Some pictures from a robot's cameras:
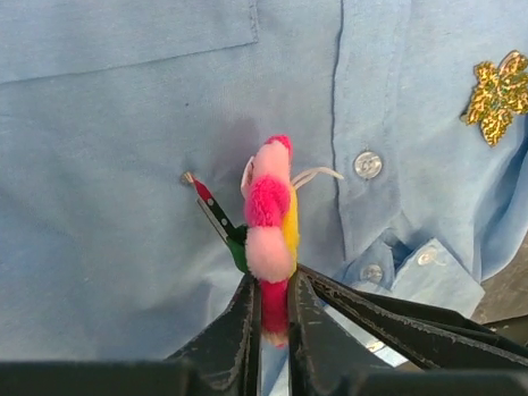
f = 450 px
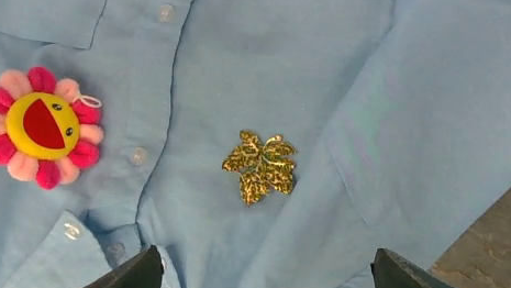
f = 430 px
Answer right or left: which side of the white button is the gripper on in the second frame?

Right

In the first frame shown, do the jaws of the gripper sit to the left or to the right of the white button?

Left

